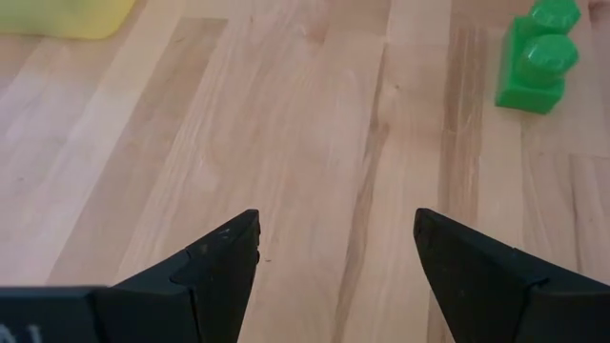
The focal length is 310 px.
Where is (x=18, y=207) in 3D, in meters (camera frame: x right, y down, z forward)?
(-0.213, 0.024, 0.225)

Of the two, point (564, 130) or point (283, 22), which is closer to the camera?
point (564, 130)

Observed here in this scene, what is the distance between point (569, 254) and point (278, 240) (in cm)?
15.8

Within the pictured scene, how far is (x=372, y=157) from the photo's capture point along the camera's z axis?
20.0 centimetres

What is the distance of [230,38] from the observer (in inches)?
10.35

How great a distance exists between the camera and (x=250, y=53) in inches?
9.93

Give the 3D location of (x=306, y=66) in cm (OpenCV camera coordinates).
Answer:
(-0.1, -8.4, 23.8)

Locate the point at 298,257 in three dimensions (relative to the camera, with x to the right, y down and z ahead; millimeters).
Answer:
(-5, 49, 182)

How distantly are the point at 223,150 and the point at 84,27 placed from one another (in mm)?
189

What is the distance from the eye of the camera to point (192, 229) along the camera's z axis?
0.652ft

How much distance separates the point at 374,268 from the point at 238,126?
13.5cm

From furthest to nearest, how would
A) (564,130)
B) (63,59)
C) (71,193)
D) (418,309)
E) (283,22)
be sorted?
(63,59) → (283,22) → (71,193) → (564,130) → (418,309)

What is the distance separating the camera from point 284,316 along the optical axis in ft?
0.557

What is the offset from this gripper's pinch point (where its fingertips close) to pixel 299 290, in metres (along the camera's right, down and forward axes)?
(-0.014, 0.046, 0.065)

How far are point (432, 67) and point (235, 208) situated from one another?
0.170 m

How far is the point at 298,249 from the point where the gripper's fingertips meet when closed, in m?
0.080

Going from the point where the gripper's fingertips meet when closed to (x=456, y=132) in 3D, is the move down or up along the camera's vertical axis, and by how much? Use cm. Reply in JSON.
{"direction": "up", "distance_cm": 4.6}

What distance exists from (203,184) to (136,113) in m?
0.092

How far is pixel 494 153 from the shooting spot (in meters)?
0.189

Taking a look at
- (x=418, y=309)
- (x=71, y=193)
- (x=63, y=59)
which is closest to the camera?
(x=418, y=309)

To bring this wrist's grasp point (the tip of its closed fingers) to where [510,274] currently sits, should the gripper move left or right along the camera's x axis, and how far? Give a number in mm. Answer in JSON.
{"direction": "right", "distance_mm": 31}

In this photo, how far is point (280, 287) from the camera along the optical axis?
176 millimetres

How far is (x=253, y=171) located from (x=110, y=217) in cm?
10.4

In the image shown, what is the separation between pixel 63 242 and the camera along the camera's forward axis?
0.683 feet

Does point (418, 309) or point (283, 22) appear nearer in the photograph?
point (418, 309)

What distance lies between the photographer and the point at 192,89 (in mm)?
246
